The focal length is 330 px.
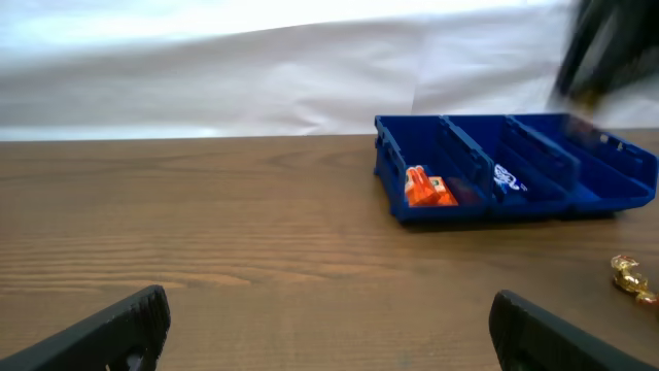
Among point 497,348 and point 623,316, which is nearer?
point 497,348

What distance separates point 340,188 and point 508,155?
0.239m

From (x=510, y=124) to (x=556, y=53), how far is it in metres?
0.214

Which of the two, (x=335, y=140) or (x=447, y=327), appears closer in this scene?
(x=447, y=327)

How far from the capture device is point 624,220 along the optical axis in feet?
1.327

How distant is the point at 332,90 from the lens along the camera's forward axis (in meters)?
0.557

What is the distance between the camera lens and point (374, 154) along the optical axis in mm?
549

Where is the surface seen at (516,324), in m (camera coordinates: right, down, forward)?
(0.046, 0.033, 0.079)

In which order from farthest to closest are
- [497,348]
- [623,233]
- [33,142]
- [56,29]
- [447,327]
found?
1. [33,142]
2. [56,29]
3. [623,233]
4. [447,327]
5. [497,348]

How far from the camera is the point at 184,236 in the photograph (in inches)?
14.73

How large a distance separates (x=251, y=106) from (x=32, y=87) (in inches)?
13.82

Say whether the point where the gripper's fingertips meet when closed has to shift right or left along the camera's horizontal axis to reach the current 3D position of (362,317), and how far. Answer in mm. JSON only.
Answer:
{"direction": "right", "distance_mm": 35}

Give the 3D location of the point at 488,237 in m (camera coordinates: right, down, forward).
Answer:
(0.188, 0.058, 0.376)

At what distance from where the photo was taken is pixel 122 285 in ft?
1.031

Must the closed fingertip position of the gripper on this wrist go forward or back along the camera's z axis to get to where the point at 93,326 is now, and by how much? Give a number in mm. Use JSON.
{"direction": "back", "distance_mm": 23}

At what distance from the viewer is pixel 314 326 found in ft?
0.921

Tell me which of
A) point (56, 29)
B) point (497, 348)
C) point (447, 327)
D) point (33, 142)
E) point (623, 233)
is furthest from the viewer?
point (33, 142)

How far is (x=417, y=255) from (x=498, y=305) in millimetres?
274

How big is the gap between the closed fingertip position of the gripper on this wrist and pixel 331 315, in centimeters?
20.7

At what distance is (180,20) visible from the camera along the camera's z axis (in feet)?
1.624

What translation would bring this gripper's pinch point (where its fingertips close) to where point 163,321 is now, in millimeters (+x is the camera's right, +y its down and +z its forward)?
(-47, 4, 2)

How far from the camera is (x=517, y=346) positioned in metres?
0.078

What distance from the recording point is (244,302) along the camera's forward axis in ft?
0.982

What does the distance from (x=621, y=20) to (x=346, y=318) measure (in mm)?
266

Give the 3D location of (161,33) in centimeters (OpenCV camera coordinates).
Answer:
(-24.5, -23.2, 50.3)

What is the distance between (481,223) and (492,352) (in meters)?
0.172

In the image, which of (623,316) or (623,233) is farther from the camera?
(623,233)
